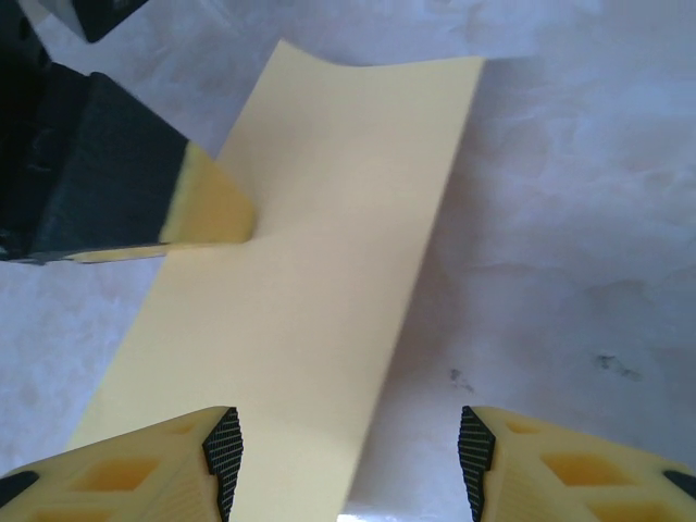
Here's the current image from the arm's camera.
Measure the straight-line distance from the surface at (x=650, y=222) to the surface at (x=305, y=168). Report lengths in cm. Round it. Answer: 14 cm.
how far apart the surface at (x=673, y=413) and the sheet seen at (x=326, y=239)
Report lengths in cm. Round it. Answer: 13 cm.
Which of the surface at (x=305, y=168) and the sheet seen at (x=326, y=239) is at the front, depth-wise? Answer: The sheet seen at (x=326, y=239).
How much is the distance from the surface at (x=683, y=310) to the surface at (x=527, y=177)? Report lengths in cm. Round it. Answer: 7 cm.
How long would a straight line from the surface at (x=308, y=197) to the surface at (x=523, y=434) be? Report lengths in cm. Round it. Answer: 13 cm.
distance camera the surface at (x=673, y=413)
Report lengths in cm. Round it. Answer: 13 cm.
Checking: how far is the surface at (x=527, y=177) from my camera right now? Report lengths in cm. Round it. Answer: 17 cm.
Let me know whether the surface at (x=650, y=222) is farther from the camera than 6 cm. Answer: Yes.
